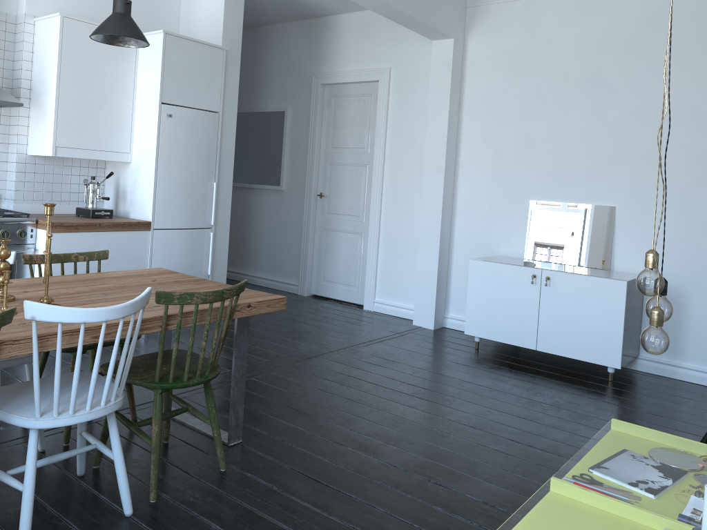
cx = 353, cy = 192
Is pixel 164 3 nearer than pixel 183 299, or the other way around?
pixel 183 299

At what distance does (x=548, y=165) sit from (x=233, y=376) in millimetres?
3347

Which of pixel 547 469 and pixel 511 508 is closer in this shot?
pixel 511 508

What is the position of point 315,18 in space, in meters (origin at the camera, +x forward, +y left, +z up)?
(6.79, 0.42, 1.95)

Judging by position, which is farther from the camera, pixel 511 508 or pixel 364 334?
pixel 364 334

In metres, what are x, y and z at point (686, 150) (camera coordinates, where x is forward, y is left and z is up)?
(4.50, -2.47, 0.31)

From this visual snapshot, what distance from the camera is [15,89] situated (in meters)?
4.63

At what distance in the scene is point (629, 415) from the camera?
366 centimetres

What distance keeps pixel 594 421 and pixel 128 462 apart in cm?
253

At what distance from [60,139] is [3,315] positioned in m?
2.95

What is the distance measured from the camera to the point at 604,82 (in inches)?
192

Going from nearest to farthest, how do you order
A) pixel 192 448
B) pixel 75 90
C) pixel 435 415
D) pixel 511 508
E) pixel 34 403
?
pixel 34 403
pixel 511 508
pixel 192 448
pixel 435 415
pixel 75 90

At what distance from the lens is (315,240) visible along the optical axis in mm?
6763

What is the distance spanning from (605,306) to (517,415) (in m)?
1.21

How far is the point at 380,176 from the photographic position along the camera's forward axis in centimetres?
615

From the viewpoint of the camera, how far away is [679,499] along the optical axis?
786cm

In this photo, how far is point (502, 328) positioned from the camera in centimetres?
475

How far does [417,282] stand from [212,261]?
1.87 m

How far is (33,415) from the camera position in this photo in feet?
6.61

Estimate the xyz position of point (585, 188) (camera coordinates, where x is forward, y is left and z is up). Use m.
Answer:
(4.94, -1.88, 0.03)

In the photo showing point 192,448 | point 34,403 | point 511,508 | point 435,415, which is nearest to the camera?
point 34,403

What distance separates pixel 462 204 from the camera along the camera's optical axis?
18.4ft

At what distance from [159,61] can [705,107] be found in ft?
13.5
